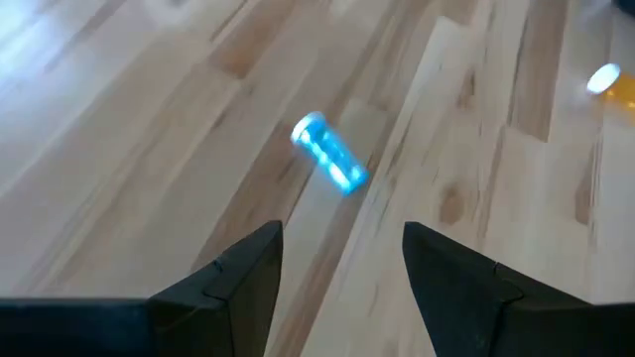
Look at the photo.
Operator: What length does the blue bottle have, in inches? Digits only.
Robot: 2.6
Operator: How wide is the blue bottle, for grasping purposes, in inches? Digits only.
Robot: 1.0
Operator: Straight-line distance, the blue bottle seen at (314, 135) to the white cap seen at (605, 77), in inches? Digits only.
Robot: 11.7
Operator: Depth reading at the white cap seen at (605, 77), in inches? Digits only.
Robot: 12.1
